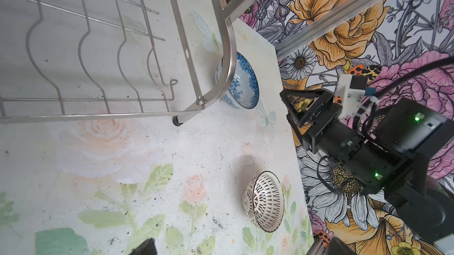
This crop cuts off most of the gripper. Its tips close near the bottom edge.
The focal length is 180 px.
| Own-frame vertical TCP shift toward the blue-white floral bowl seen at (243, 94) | up |
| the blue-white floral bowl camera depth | 16.6 in |
